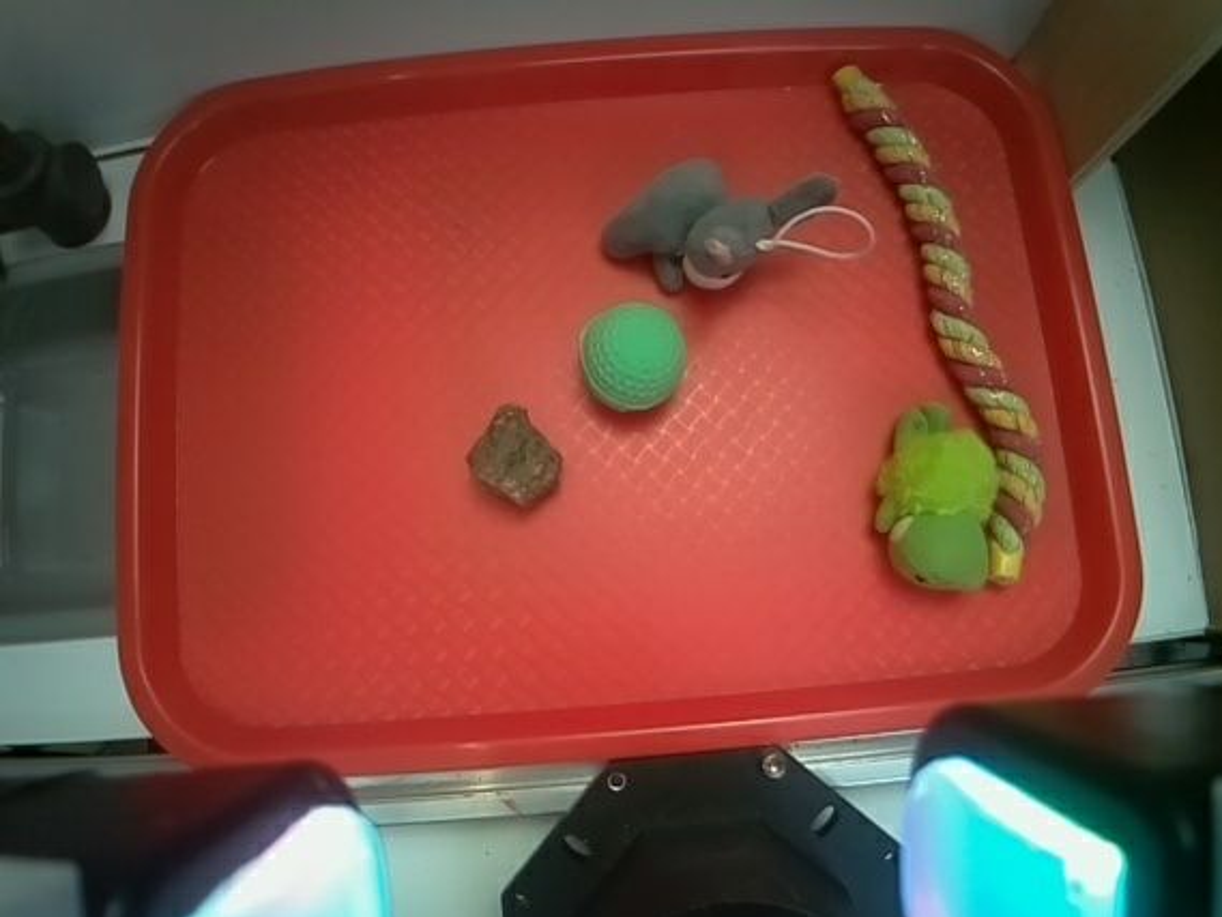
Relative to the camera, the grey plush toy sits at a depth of 26.8 cm.
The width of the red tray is 41.5 cm.
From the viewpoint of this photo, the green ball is 26.3 cm away.
